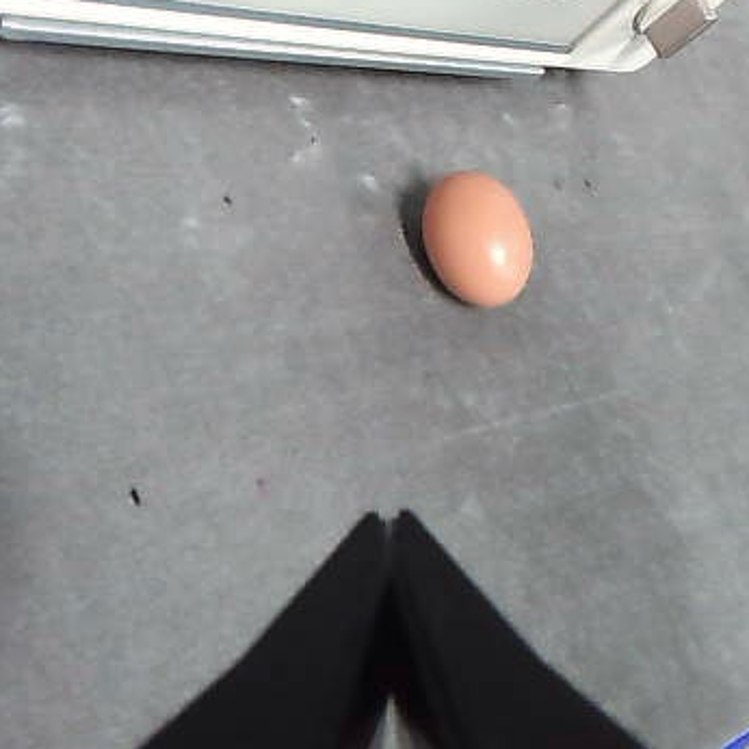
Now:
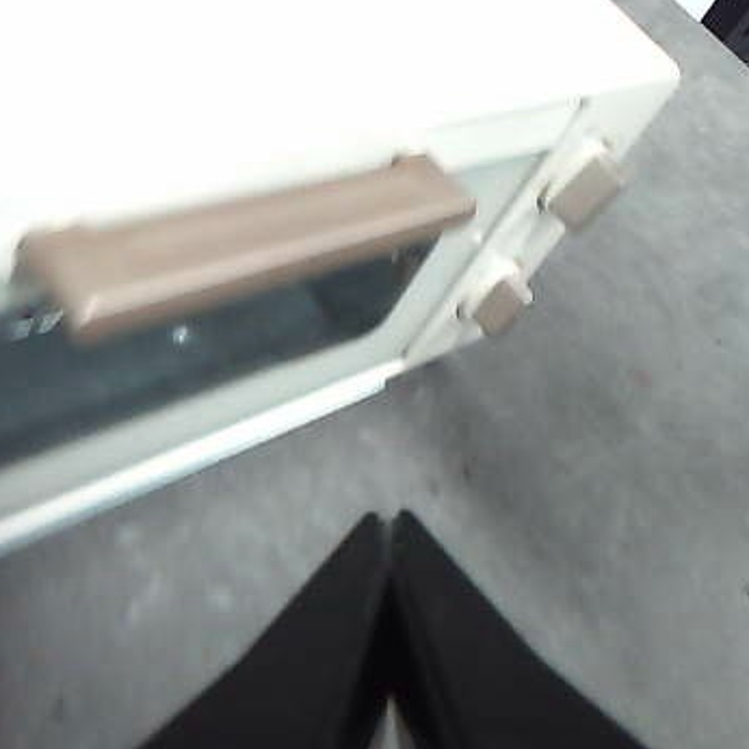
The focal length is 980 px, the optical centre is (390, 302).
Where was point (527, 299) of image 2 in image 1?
[706, 23]
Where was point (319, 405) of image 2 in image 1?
[488, 60]
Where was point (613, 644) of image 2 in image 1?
[682, 362]
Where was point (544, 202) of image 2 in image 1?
out of view
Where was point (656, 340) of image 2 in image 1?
out of view
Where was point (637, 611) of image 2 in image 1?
[708, 348]
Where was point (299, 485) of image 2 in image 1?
[447, 130]
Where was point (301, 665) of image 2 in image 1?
on the gripper
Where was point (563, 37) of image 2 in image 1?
out of view
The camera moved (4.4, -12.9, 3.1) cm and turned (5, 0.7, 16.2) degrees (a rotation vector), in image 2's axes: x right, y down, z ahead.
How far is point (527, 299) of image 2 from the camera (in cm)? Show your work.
In image 1: (706, 23)
Lens distortion: small
With the camera's turn undone = (706, 23) rotated by (-5, -0.7, -16.2) degrees = (610, 41)
Shift in y = 41 - 299 = -258 px
Pixels from centre = 41 - 302 = -261 px
Depth = (focal length * move down - pixels from centre * move ahead) / shift = (980 * (-12.9) - (-261) * 3.1) / (-258) = (-12642 - (-809.1)) / (-258) = -11832.9 / (-258) = 45.9 cm
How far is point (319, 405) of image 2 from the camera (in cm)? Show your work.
In image 1: (488, 60)
Lens distortion: small
With the camera's turn undone = (488, 60) rotated by (-5, -0.7, -16.2) degrees = (416, 133)
Shift in y = 133 - 405 = -272 px
Pixels from centre = 133 - 302 = -169 px
Depth = (focal length * move down - pixels from centre * move ahead) / shift = (980 * (-12.9) - (-169) * 3.1) / (-272) = (-12642 - (-523.9)) / (-272) = -12118.1 / (-272) = 44.6 cm
